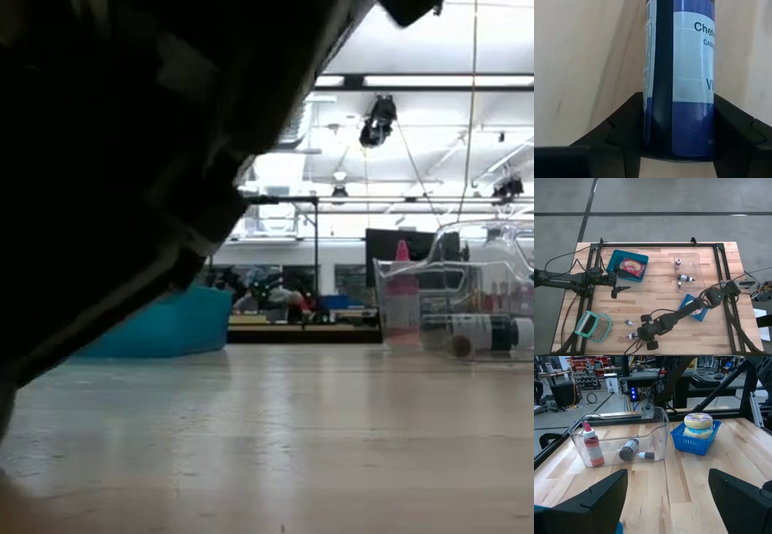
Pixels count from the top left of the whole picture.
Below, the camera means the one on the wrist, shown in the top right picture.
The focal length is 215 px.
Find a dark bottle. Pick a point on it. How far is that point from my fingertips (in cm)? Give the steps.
Where the fingertips would meet: at (677, 104), depth: about 10.9 cm
Dark bottle: at (679, 63), depth: about 7.6 cm
Forward = object depth - fingertip depth = 7.6 - 10.9 = -3.3 cm
Right of the fingertips: about -0.3 cm
Down from the fingertips: about -2.0 cm
Total distance = sqrt(forward^2 + right^2 + down^2) = sqrt((-3.3)^2 + (-0.3)^2 + (-2.0)^2) = 3.9 cm
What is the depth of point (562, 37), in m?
0.122
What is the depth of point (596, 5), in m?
0.125
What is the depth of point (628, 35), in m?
0.119
